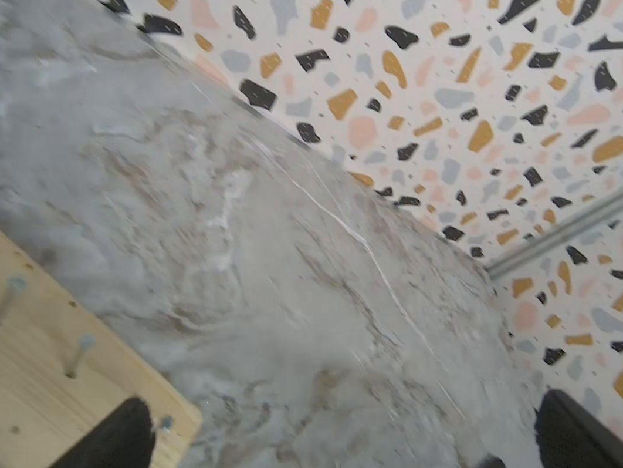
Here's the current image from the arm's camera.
**Question:** What is the current distance between the fingertips and the nail near [7, 299]?
**Answer:** 23.4 cm.

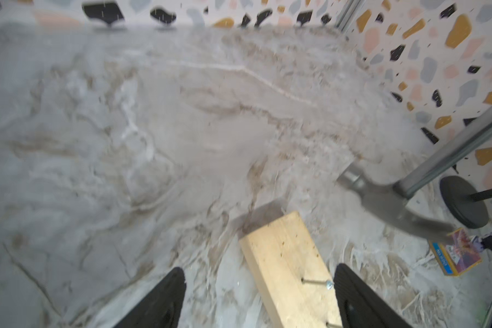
**Question:** What is the current distance between the fingertips and the small colourful card near [454, 253]?
**Answer:** 43.3 cm.

